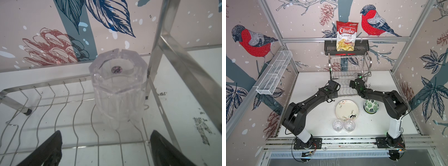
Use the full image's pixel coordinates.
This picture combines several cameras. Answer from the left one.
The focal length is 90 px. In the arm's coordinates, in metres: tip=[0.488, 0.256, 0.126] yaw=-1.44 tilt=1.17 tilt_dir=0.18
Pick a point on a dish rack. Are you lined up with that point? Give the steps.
Dish rack: at (190, 72)
Going straight down, the gripper lands at: (113, 149)
Offset right in the image ~ 0.080 m
Offset up in the image ~ 0.035 m
Image right, in the arm's axes = (cos(yaw), sin(yaw)) = (cos(-1.44), sin(-1.44)) = (0.130, -0.991)
Image up, in the arm's axes = (-sin(yaw), cos(yaw)) = (0.991, 0.130)
Move = offset right * image right + offset up * image up = 0.080 * (0.130, -0.991) + 0.035 * (0.991, 0.130) = (0.045, -0.075) m
New position = tip + move = (0.488, 0.256) + (0.045, -0.075) = (0.533, 0.181) m
Distance to move = sqrt(0.045**2 + (-0.075)**2) = 0.087 m
Lined up (within 0.02 m)? 0.087 >= 0.02, so no
